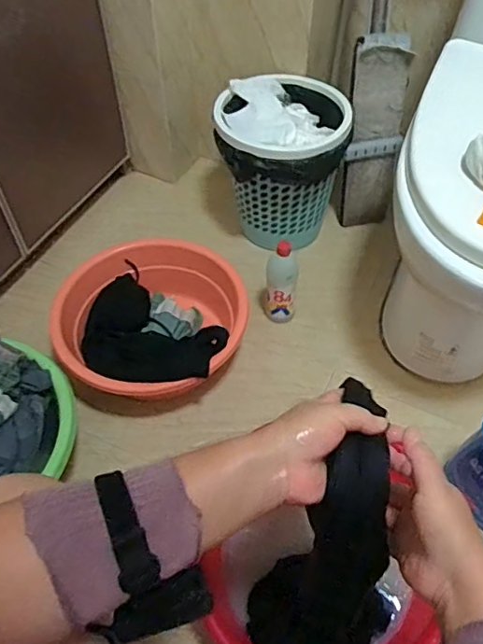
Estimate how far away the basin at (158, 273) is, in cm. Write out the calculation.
Opposite edges: (48, 319), (248, 319)
Physical size ≈ 37.5 cm
Size in the image = 248 − 48 = 200 px
Focal length ≈ 540 px
Depth = focal length × physical size / size in the image = 540 × 37.5 / 200 = 101.2 cm
